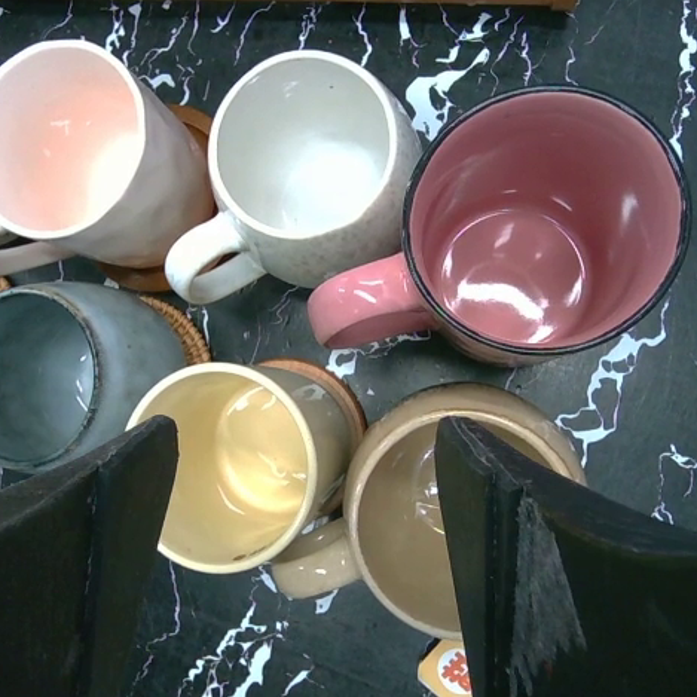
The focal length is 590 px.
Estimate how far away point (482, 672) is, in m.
0.11
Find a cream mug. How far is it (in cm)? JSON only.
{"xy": [83, 165], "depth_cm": 30.2}
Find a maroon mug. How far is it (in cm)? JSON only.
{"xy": [546, 210], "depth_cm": 27.5}
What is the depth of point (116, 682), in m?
0.11
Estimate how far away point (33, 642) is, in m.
0.07
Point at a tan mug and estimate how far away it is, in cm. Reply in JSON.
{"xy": [387, 541], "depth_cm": 25.0}
